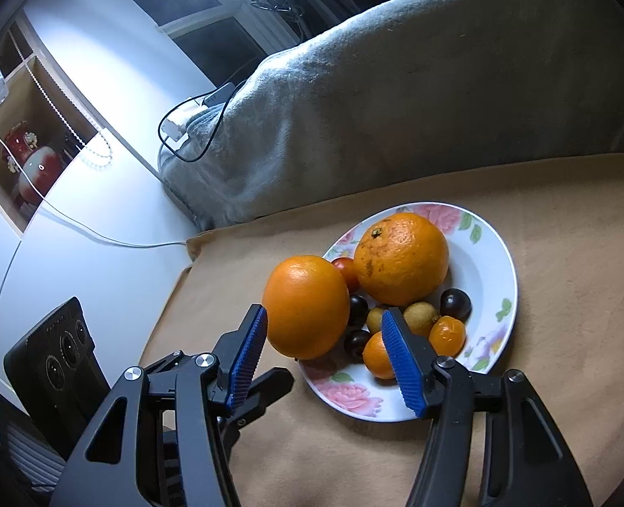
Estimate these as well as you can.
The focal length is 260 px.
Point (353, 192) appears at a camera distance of 28.9 centimetres.
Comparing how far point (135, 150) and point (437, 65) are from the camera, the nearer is point (437, 65).
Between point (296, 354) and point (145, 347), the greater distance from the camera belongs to point (145, 347).
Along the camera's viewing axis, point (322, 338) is 16.0 centimetres out.
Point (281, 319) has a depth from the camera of 16.0 centimetres.
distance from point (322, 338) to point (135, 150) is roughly 56.0 centimetres
